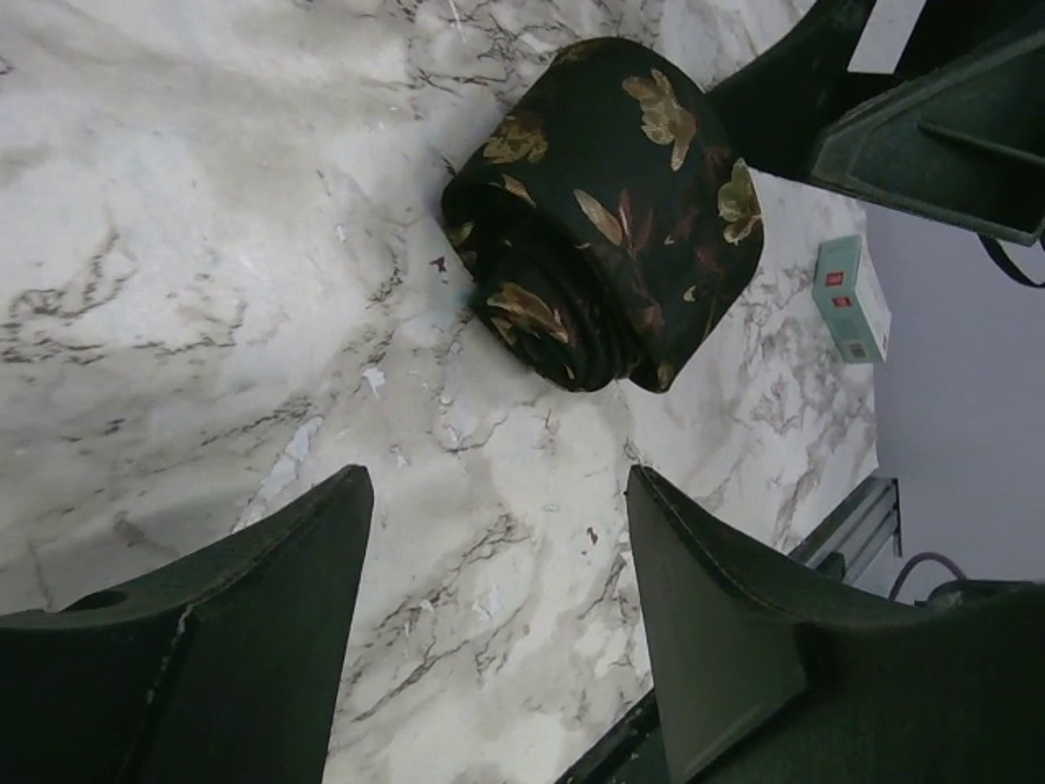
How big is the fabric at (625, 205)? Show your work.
Physical span ≈ 10.1 cm
Edge pixels: (506, 347), (708, 108)
Apparent span = sqrt((708 - 506)^2 + (347 - 108)^2) = 313 px
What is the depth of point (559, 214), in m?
0.18
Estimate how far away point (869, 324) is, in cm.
52.7
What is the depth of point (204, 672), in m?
0.07
